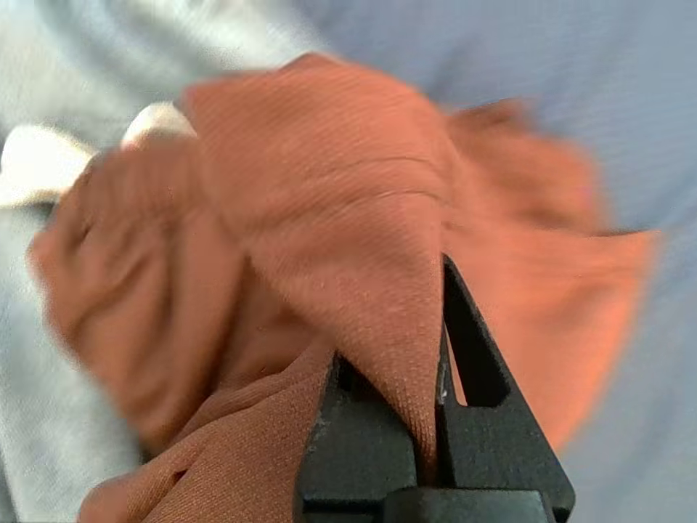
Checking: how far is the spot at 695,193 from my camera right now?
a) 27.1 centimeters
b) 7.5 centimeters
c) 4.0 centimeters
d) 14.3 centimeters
a
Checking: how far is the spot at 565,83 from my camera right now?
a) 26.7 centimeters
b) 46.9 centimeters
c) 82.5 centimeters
a
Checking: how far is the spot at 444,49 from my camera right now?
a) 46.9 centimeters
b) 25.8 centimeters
b
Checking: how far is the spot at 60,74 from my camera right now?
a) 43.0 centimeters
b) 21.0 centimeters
b
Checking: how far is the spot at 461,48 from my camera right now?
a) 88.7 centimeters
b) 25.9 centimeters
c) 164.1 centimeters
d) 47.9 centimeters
b
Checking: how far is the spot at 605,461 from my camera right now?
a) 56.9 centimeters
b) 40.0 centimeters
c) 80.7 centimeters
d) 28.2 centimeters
d
